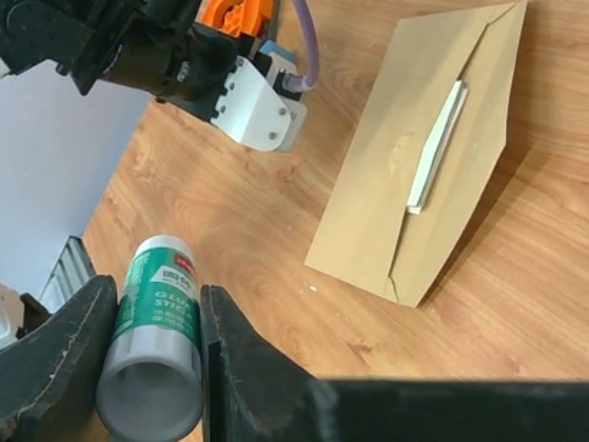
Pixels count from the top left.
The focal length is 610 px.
Question: Distance, the spot at x=192, y=276 to the spot at x=426, y=221 (centimetres)?
Answer: 31.7 centimeters

Question: Distance of the spot at x=202, y=239 from the lens (centimetres)?
Answer: 66.0 centimeters

Question: I'm checking: the spot at x=192, y=276 further than 20 centimeters from the camera?
Answer: no

Question: Which has the lower depth value, the spot at x=362, y=17 or the spot at x=426, y=221?
Answer: the spot at x=426, y=221

Question: If I drew a straight line from the spot at x=508, y=273 to the spot at x=350, y=76, how long would it be (centimetres)?
Answer: 24.6 centimeters

Question: I need to know which is nearer the camera, the spot at x=350, y=76 or the spot at x=508, y=273.
Answer: the spot at x=508, y=273

Question: Kindly provide the distance between the spot at x=362, y=17 and the spot at x=202, y=239. Report lengths in centimetres.
Answer: 27.3 centimeters

